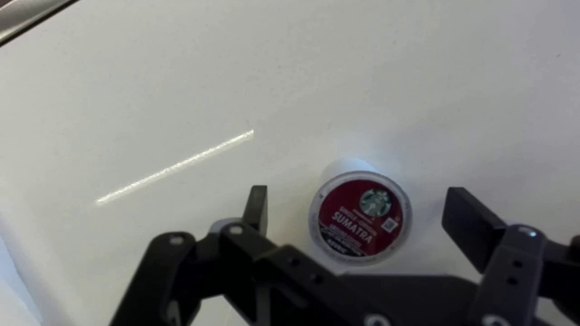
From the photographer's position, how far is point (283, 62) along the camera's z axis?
18.0 centimetres

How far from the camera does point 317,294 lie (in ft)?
0.260

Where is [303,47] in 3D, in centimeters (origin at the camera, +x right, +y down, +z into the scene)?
(0.6, -6.2, 17.6)

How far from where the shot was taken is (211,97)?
187 mm

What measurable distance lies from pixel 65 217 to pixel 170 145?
9.0cm

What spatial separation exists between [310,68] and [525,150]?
0.129 metres

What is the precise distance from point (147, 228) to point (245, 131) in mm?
94

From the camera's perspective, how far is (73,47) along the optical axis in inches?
7.21

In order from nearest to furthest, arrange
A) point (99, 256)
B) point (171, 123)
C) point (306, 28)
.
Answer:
point (306, 28)
point (171, 123)
point (99, 256)

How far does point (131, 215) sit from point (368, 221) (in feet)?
0.495

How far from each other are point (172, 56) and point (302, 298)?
15.2 cm

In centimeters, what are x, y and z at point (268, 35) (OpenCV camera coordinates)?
(-1.3, -6.8, 17.5)

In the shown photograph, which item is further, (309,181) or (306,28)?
(309,181)

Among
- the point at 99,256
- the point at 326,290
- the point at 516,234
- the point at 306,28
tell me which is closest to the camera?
the point at 326,290

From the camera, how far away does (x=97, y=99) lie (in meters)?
0.192

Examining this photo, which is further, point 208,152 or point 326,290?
point 208,152

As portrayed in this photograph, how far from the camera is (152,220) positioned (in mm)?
214

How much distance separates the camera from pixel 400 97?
182 mm

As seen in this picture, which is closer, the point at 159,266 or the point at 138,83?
the point at 159,266

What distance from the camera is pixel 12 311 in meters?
0.230

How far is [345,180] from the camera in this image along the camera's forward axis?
15.0 cm

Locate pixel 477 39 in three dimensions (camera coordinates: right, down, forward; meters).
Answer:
(0.095, -0.064, 0.171)

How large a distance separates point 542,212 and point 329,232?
0.137m
